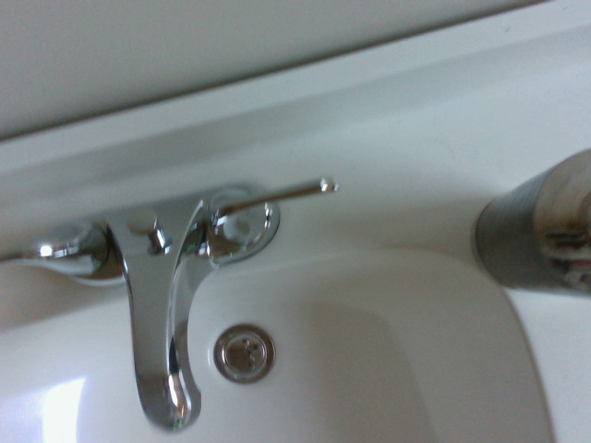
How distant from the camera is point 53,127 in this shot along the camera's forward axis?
1.066 feet

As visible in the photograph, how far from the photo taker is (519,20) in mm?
286

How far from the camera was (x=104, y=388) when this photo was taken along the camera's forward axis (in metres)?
0.350

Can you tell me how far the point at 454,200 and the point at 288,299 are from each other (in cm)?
11.7

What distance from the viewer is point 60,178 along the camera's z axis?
1.112 ft

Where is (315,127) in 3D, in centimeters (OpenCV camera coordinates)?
(1.2, -5.5, 34.7)

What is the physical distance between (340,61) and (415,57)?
0.038m

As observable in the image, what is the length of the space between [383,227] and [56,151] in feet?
0.624

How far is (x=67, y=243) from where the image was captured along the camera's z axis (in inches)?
12.20

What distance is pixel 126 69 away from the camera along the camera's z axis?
28.3 cm

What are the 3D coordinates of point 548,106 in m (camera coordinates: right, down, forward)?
(0.150, -0.066, 0.338)

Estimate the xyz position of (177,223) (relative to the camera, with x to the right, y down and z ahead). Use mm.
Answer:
(-70, 4, 330)

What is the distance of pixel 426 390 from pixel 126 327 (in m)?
0.187

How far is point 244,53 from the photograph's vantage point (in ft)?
0.940

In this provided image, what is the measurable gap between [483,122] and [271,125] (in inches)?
5.04

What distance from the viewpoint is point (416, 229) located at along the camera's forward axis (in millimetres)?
340

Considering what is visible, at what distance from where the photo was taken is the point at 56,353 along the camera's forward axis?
35.5 centimetres

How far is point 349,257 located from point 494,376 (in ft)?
0.353
